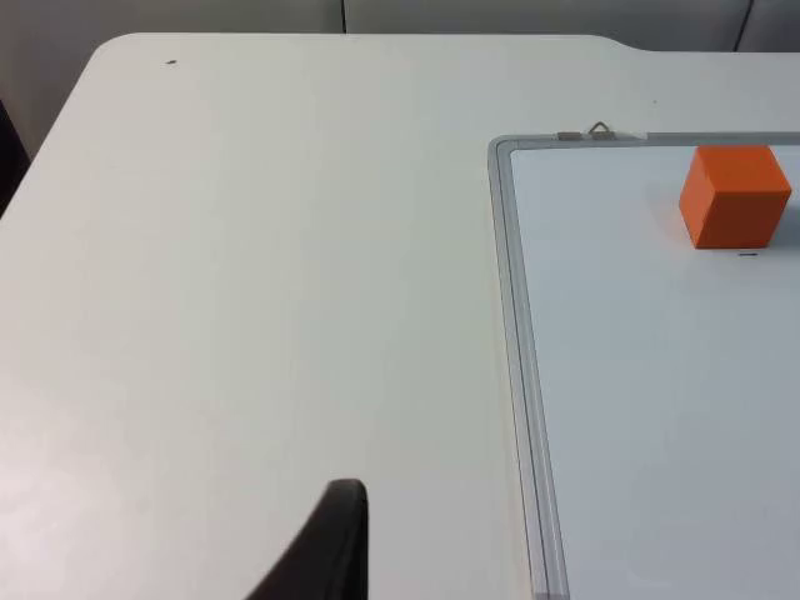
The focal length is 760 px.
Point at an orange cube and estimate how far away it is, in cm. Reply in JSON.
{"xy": [734, 196], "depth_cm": 49.5}
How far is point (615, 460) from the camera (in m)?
0.426
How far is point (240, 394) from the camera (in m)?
0.465
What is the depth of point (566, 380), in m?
0.463
